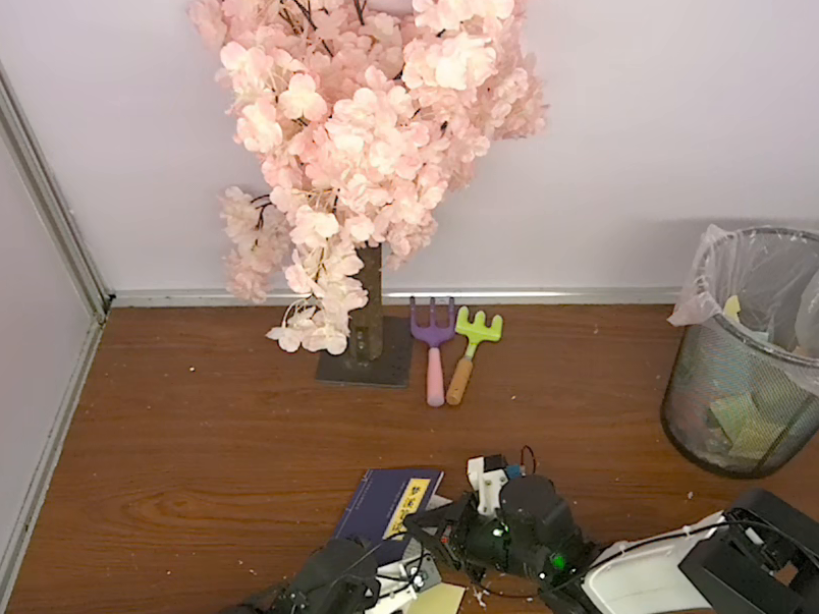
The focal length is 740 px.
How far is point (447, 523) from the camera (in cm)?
81.6
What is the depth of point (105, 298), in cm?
126.9
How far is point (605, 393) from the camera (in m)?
1.109
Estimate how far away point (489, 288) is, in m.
1.290
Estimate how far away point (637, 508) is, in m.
0.988
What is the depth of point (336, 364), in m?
1.148
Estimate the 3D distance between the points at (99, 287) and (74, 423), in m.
0.271
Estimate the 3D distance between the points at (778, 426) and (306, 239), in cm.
61.9
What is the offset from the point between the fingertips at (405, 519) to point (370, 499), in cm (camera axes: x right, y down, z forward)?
-4.7, -1.1, 7.5
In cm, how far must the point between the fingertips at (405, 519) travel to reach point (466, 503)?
10.7
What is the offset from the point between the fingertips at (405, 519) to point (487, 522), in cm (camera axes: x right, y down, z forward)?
9.1, -1.3, -7.9
